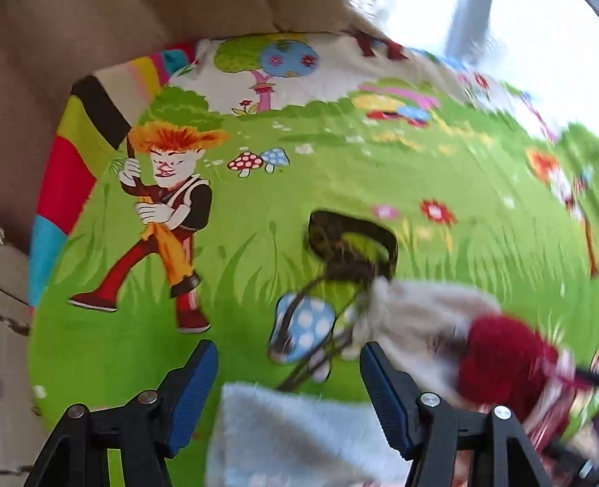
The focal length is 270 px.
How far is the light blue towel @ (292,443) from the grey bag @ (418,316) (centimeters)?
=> Roughly 11.4 centimeters.
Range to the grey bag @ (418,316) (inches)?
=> Roughly 6.4 inches.
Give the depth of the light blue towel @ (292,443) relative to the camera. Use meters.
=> Roughly 0.123 meters.
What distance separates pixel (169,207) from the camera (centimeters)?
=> Roughly 23.9 centimeters.
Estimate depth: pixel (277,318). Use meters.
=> Roughly 0.182 meters.
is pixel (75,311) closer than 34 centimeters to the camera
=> Yes.
